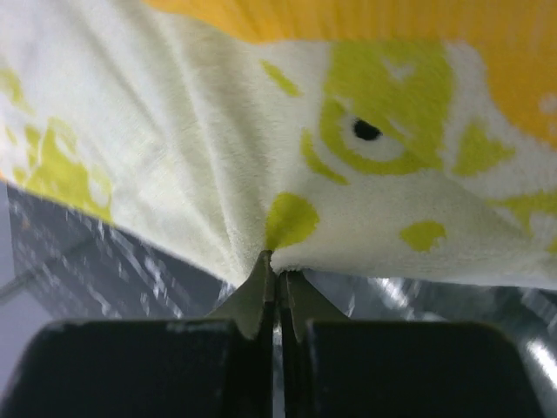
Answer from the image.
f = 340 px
[request] Tell me whether the jaws would still fall short of the yellow towel near (286, 131) once pushed 4 cm along their axis. Reply YES or NO.
[reply] NO
[request] How much lateral travel brings the tool tip in line with the yellow towel near (286, 131) (cm)?
[reply] 0.4 cm to the right
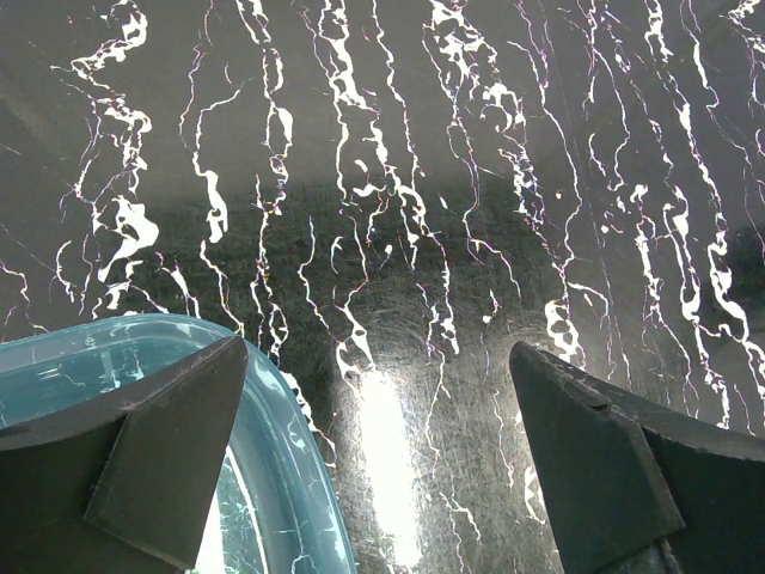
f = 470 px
[request] How much lateral travel brings the tool tip in line with the tray near (281, 478) (cm)?
[reply] 6.4 cm to the left
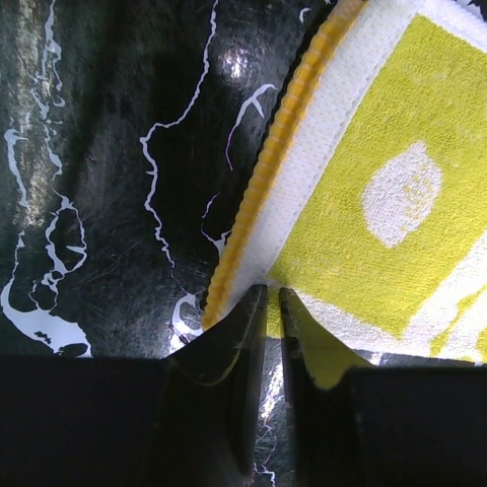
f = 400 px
[request] How much lateral travel brings the tool tip in line with the yellow towel near (435, 203) (cm)?
[reply] 6.2 cm to the right
